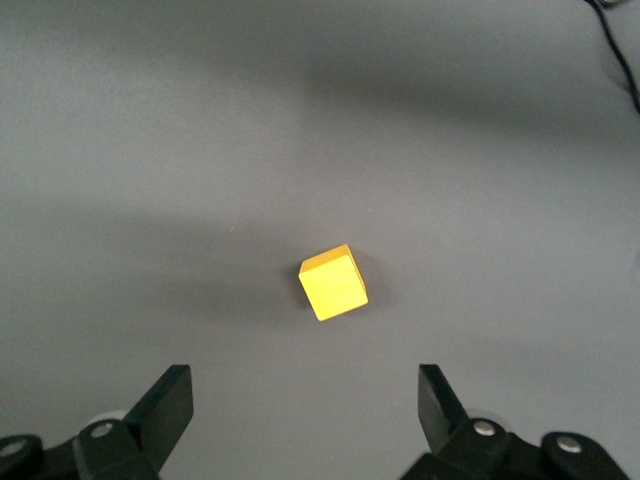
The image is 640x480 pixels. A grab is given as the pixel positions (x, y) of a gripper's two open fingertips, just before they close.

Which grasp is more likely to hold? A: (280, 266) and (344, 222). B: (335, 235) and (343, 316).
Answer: B

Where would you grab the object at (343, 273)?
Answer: [[300, 292], [367, 266]]

